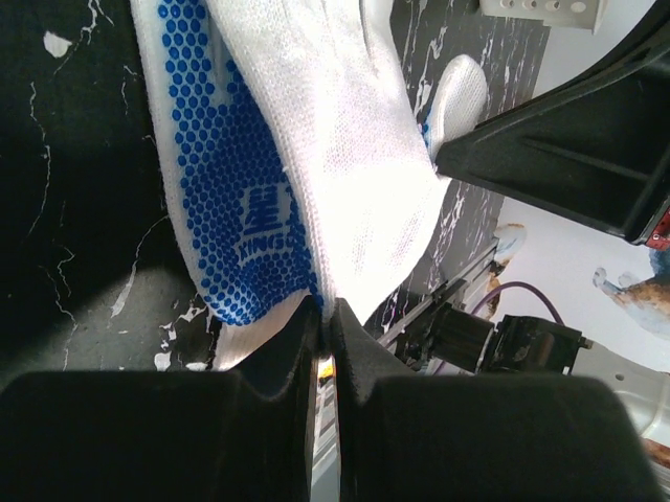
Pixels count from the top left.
(1) depth from camera for the point at (466,188)
I need it in inches.
Solution: 17 inches
(2) The point at (567,345) closer than the point at (588,210)? Yes or no?
Solution: no
(3) the point at (34,232) or the point at (280,209) nearer to camera
Solution: the point at (34,232)
